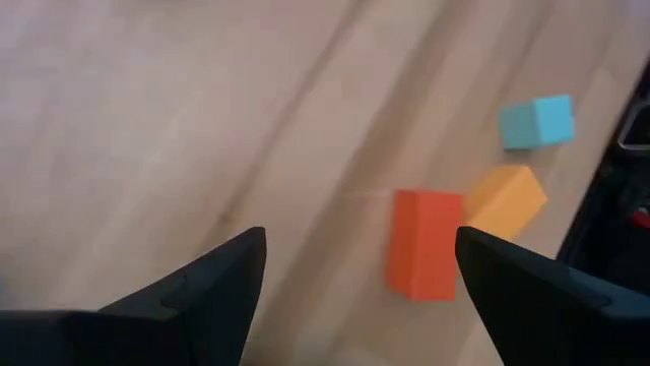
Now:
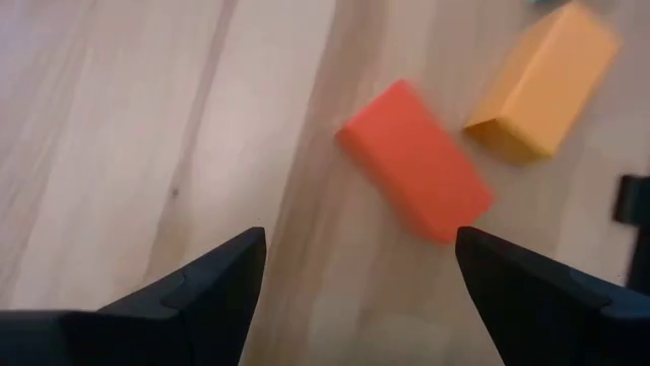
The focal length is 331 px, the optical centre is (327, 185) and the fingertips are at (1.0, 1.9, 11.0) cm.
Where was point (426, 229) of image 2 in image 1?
[408, 285]
